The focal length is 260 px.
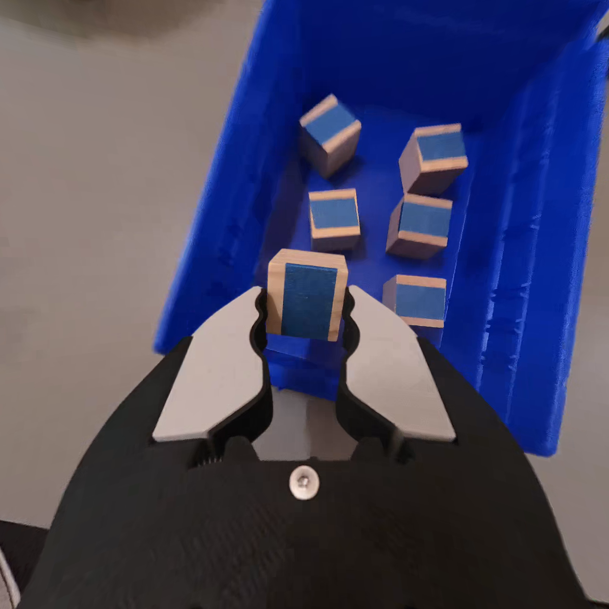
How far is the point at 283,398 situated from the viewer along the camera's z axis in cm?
23.1

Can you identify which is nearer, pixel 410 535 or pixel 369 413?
pixel 410 535

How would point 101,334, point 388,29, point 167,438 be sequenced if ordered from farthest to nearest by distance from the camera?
point 101,334 > point 388,29 > point 167,438

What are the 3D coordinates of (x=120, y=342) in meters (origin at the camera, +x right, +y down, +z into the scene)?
(-0.172, 0.036, 0.239)

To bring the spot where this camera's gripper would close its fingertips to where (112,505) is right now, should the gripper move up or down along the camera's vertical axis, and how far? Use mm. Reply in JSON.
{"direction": "down", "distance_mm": 47}

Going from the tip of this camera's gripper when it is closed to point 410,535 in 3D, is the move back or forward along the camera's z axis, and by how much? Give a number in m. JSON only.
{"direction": "back", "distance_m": 0.102}

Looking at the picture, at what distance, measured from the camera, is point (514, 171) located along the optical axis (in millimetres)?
196

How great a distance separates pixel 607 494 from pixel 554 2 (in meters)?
0.38

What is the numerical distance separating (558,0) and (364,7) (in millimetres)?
123

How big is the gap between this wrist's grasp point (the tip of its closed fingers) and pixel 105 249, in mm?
226

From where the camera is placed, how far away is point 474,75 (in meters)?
0.21

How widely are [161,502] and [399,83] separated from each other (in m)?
0.32

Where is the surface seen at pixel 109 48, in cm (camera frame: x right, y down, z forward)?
(-21.0, -27.6, 27.6)

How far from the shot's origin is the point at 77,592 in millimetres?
38

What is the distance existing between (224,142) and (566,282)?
207 mm

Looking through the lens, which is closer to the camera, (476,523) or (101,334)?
(476,523)

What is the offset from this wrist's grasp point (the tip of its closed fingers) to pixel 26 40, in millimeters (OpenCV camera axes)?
(-302, -280, 133)

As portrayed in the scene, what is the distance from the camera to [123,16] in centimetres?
28.0

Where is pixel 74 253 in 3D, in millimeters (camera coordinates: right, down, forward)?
(-225, -50, 249)

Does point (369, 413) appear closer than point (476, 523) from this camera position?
No

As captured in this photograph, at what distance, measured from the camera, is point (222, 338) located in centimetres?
9.2

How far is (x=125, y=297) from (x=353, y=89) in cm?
29.8

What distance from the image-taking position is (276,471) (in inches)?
2.03

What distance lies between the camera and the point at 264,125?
0.19 m

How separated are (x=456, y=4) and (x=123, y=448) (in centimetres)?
30.6

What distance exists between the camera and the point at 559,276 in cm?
14.4

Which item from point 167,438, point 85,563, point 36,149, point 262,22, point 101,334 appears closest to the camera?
point 85,563
